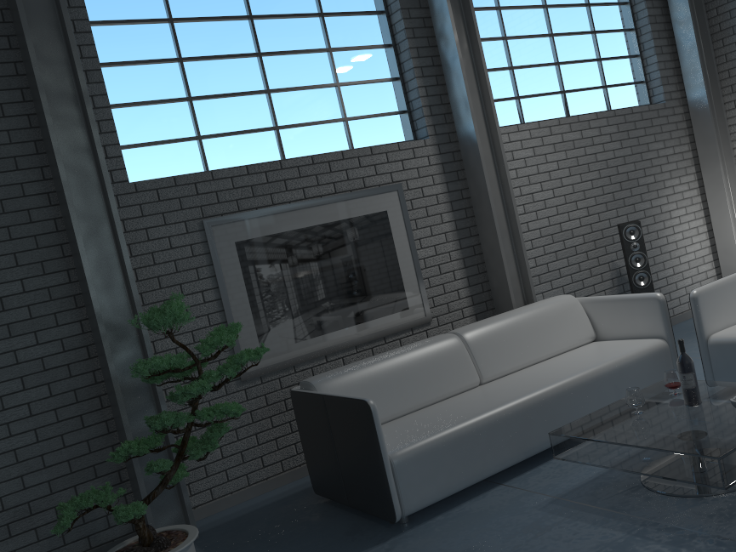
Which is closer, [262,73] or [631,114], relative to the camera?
[262,73]

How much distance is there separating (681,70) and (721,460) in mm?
5327

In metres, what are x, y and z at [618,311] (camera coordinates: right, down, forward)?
(1.64, 0.24, 4.92)

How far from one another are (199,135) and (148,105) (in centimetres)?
35

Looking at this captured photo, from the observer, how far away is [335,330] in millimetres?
4990

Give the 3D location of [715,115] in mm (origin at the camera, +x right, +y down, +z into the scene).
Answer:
(3245, -1503, 6994)

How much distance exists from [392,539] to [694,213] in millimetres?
4990

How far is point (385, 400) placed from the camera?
4.22m

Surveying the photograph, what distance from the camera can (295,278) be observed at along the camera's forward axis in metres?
4.87

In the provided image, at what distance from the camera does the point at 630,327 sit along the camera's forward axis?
4.87 metres

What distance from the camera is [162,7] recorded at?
4.77m

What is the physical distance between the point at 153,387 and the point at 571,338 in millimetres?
2666

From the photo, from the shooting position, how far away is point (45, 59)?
400 centimetres

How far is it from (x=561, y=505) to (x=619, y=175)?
3.90m

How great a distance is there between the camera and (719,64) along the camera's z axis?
22.9 feet

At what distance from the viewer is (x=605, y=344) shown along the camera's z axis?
4870 mm

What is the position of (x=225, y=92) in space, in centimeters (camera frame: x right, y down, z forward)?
(-93, -120, 494)

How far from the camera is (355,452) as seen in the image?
12.2 ft

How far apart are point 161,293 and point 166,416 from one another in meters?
1.41

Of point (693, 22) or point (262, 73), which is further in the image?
point (693, 22)

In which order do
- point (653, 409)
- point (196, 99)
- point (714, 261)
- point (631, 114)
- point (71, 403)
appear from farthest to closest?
point (714, 261) → point (631, 114) → point (196, 99) → point (71, 403) → point (653, 409)

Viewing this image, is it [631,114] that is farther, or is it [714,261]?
[714,261]

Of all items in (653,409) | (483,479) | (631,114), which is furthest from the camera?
(631,114)
